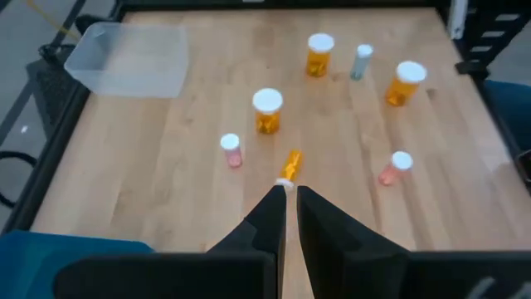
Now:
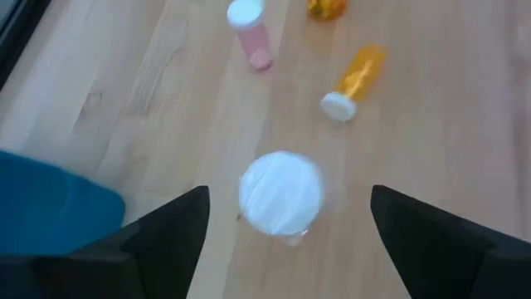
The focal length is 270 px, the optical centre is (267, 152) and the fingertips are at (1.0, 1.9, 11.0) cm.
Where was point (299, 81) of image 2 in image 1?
[259, 171]
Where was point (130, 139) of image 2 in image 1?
[159, 220]
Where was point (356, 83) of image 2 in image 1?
[291, 170]
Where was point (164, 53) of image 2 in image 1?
[170, 162]
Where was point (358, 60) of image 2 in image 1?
[290, 157]
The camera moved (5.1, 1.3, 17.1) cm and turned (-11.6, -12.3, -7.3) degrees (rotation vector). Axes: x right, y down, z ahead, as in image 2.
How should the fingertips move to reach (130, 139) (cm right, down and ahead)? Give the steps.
Same point in image 1: (159, 220)
Lens distortion: small
Corrected for the turn = (159, 220) rotated by (11.6, 12.3, 7.3) degrees = (220, 152)
Shift in x = 220 − 130 = 90 px
Pixels from centre = 220 − 267 = -47 px
Depth = (focal length × move right − pixels from centre × move ahead) / shift = (270 × 5.1 − (-47) × 17.1) / 90 = (1377 − (-803.7)) / 90 = 2180.7 / 90 = 24.2 cm
Right of the camera = (x − centre x) × depth / focal length = (130 − 267) × 24.2 / 270 = -12.3 cm
Down from the camera = (y − centre y) × depth / focal length = (139 − 152) × 24.2 / 270 = -1.2 cm
Offset = (right, down, depth) − fingertips = (-12.3, -1.2, 24.2) − (1.0, 1.9, 11.0) = (-13.3, -3.1, 13.2) cm
Would closing now pinch that exact spot? no
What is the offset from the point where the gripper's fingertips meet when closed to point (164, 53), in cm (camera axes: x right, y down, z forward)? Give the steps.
Same point in image 1: (170, 162)
Lens distortion: small
Corrected for the turn = (170, 162) rotated by (11.6, 12.3, 7.3) degrees = (234, 99)
Shift in x = 234 − 164 = 70 px
Pixels from centre = 234 − 267 = -33 px
Depth = (focal length × move right − pixels from centre × move ahead) / shift = (270 × 5.1 − (-33) × 17.1) / 70 = (1377 − (-564.3)) / 70 = 1941.3 / 70 = 27.7 cm
Right of the camera = (x − centre x) × depth / focal length = (164 − 267) × 27.7 / 270 = -10.6 cm
Down from the camera = (y − centre y) × depth / focal length = (53 − 152) × 27.7 / 270 = -10.2 cm
Offset = (right, down, depth) − fingertips = (-10.6, -10.2, 27.7) − (1.0, 1.9, 11.0) = (-11.6, -12.1, 16.7) cm
Would closing now pinch that exact spot? no
